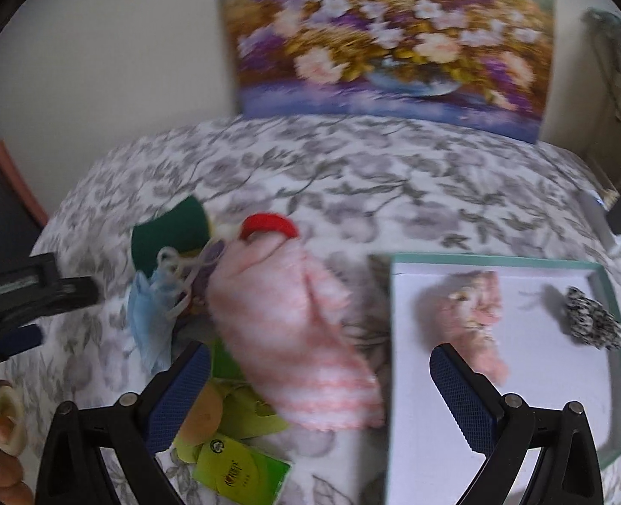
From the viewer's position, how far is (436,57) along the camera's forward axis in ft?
1.03

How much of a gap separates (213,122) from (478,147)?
513 mm

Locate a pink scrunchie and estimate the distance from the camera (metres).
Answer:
(471,307), 0.175 metres

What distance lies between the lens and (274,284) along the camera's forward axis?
6.37 inches

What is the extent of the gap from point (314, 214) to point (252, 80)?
321 mm

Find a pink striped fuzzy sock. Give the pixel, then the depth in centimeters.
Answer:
(296,329), 15.9 centimeters

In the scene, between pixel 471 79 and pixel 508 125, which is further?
pixel 508 125

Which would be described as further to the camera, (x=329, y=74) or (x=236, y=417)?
(x=329, y=74)

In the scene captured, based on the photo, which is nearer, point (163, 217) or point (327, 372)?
point (327, 372)

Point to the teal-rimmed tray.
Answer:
(556, 402)

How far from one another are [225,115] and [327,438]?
1.971 ft

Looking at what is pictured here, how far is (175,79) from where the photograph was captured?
0.44m

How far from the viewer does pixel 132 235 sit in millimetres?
254

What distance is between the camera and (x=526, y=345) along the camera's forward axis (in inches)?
6.67

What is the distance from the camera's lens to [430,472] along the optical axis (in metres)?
0.13

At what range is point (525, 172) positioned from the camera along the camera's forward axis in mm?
305

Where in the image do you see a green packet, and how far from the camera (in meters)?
[240,474], 0.127 meters

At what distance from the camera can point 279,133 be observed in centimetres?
41.0

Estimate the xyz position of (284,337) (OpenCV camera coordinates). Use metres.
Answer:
(-0.016, 0.051, 0.154)

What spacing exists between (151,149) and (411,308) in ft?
1.89

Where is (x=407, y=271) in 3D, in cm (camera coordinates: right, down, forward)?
(8.7, 1.6, 22.5)
